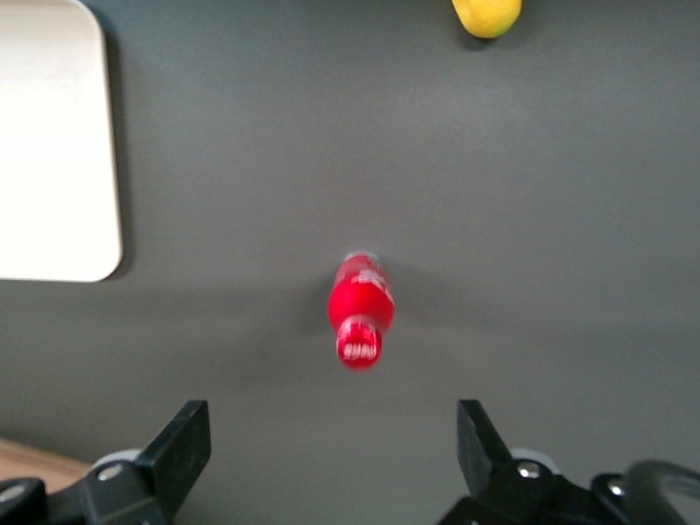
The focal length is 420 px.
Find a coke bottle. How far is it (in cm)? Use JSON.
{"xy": [361, 301], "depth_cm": 29.0}
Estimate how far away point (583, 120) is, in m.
0.386
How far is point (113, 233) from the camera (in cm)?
41.0
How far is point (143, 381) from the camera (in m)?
0.438
